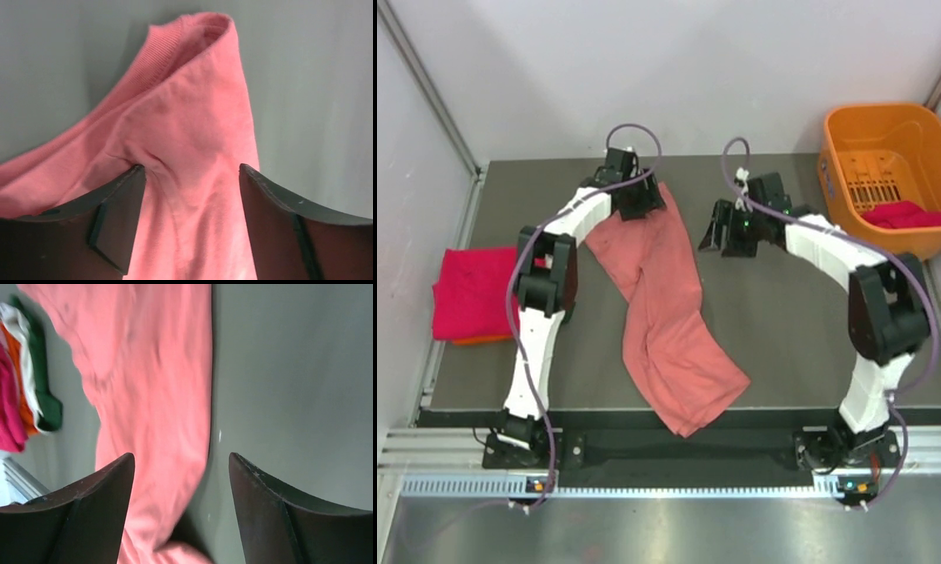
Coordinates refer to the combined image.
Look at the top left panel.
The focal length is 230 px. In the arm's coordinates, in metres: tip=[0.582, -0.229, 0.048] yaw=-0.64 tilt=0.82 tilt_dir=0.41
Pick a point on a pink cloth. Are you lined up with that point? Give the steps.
Pink cloth: pixel (193, 105)
Where the gripper would land if lowered straight down: (190, 169)
Gap right in the image ≈ 0.000 m
Gap up in the image ≈ 0.042 m
Image right, in the arm's axes = (cos(yaw), sin(yaw)) = (cos(-0.64), sin(-0.64)) = (0.802, -0.597)
Image up, in the arm's axes = (-sin(yaw), cos(yaw)) = (0.597, 0.802)
Move = gap right × image right + gap up × image up = 0.000 × (0.802, -0.597) + 0.042 × (0.597, 0.802) = (0.025, 0.034) m
Target = tip + move = (0.582, -0.229) + (0.025, 0.034) = (0.607, -0.195) m
Distance to move = √(0.025² + 0.034²) = 0.042 m
Lined up (within 0.02 m)? 0.042 ≥ 0.02, so no
